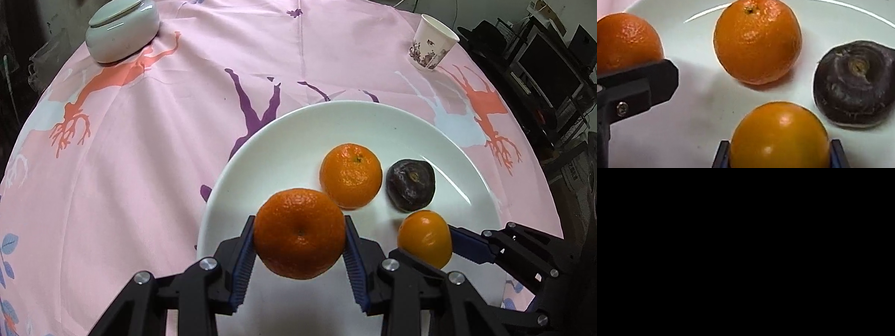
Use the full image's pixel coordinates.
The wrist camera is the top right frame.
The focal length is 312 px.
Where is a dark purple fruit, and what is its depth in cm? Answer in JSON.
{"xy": [861, 83], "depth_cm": 14.0}
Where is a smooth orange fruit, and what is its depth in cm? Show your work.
Pixel: (779, 159)
Opposite edges: (729, 160), (830, 160)
Size in the image = 830 − 729 = 101 px
Physical size ≈ 3.6 cm
Distance = focal length × physical size ÷ size in the image = 312 × 3.6 ÷ 101 = 11.1 cm
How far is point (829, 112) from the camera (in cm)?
14.6
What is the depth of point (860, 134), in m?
0.151
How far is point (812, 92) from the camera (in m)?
0.166
